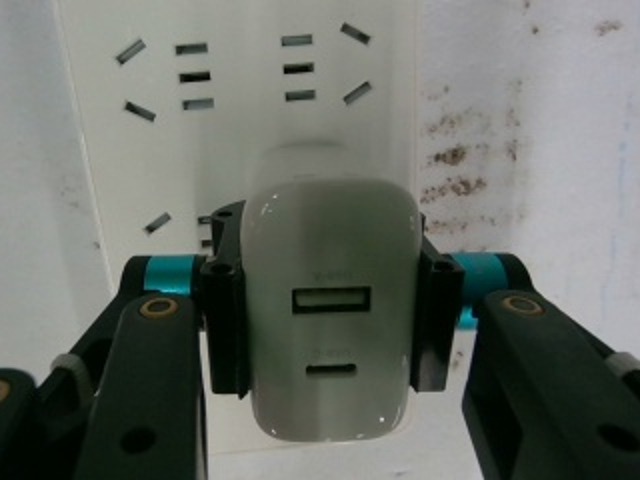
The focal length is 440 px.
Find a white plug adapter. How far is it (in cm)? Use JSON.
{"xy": [333, 227], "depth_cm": 8.0}
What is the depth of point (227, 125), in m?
0.108
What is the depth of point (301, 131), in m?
0.109
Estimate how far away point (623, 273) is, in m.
0.159
